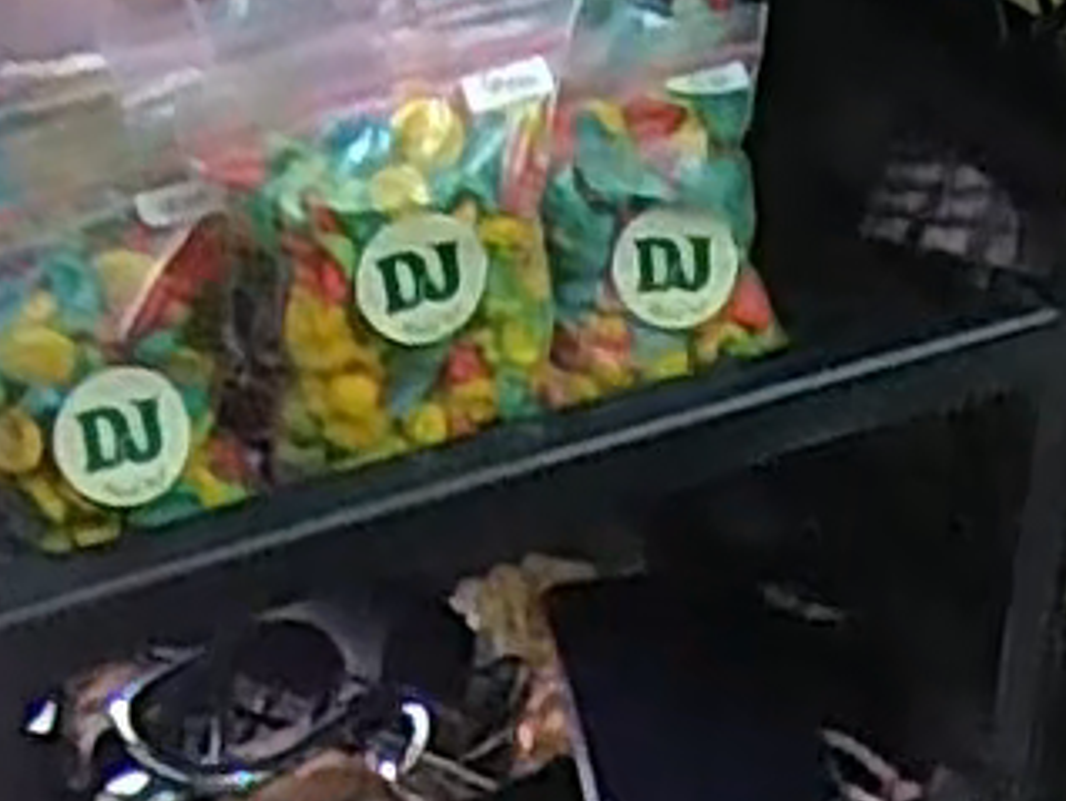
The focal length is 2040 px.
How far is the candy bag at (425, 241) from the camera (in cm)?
45.0
